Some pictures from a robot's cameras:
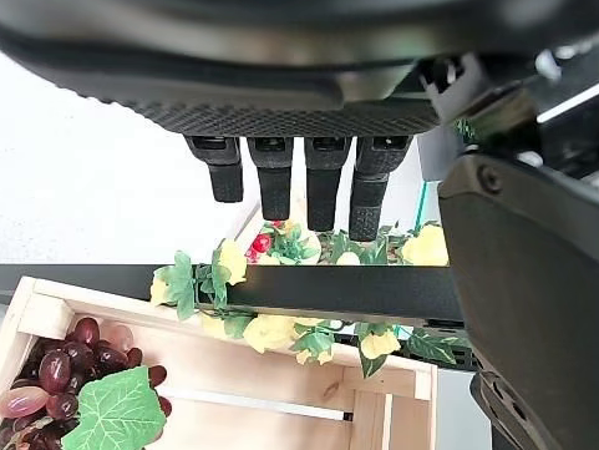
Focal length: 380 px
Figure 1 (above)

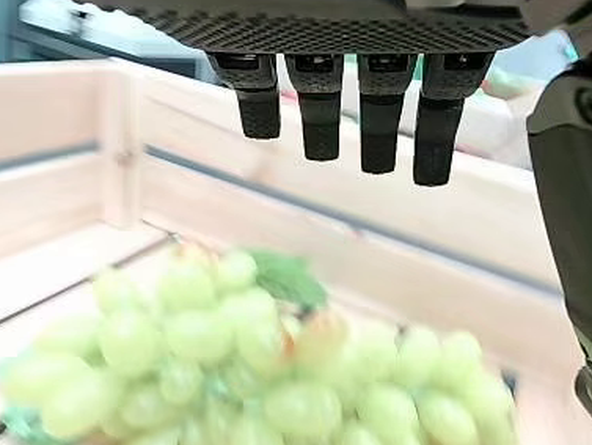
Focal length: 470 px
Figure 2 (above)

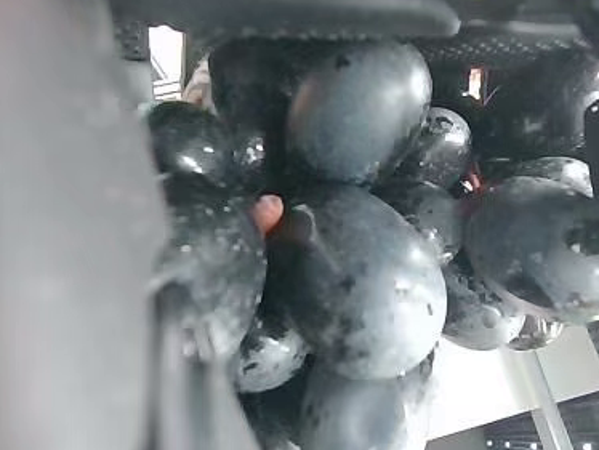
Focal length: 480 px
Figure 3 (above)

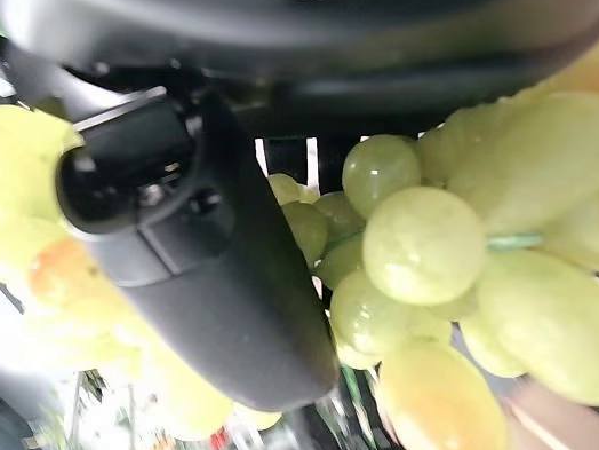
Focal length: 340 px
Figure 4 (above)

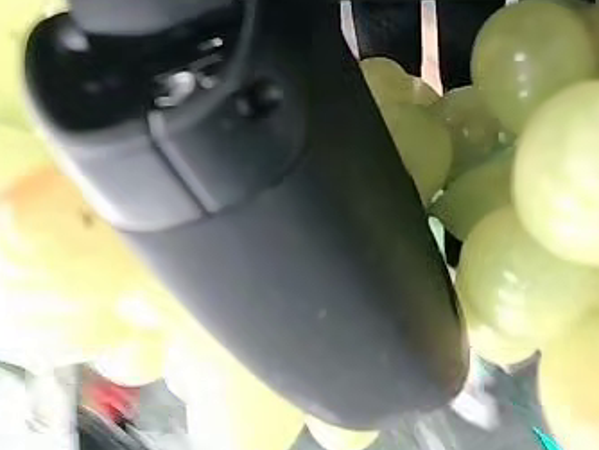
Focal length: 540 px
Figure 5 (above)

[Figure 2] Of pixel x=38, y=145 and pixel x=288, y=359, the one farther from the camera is pixel x=38, y=145.
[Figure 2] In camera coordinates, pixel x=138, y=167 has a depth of 40.1 cm.
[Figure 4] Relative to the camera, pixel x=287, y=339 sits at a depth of 7.4 cm.
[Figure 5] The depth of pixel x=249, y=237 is 6.7 cm.
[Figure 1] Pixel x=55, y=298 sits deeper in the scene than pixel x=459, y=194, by 18.4 cm.
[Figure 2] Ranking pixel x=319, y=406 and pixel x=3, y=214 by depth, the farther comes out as pixel x=3, y=214.
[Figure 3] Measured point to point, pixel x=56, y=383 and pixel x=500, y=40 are 7.1 cm apart.
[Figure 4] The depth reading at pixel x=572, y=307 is 6.9 cm.
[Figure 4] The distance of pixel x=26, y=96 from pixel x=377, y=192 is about 9.0 cm.
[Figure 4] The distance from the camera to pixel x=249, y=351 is 7.1 cm.
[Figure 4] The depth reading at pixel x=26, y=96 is 8.6 cm.
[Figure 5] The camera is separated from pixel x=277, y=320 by 7.6 cm.
